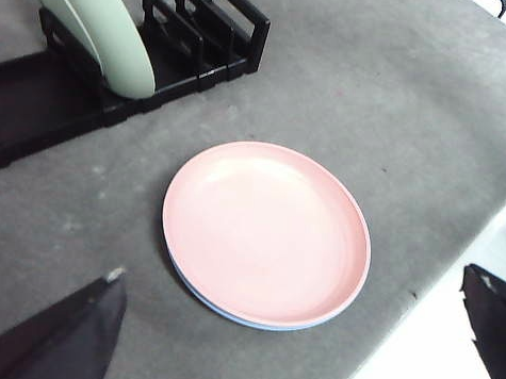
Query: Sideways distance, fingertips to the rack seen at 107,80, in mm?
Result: Left 183 mm
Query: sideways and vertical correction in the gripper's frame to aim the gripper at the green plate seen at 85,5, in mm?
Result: Left 165 mm, up 55 mm
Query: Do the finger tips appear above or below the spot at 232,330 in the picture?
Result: Above
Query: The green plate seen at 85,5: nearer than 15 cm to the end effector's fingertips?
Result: No
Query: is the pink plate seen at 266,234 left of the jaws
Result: Yes
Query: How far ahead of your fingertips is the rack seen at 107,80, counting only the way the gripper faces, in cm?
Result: 36.3 cm
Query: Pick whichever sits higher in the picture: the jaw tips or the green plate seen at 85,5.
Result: The green plate seen at 85,5
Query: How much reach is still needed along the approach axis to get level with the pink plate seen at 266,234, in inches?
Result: 12.6 in
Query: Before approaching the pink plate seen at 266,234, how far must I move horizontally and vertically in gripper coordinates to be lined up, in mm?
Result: Left 30 mm, down 161 mm
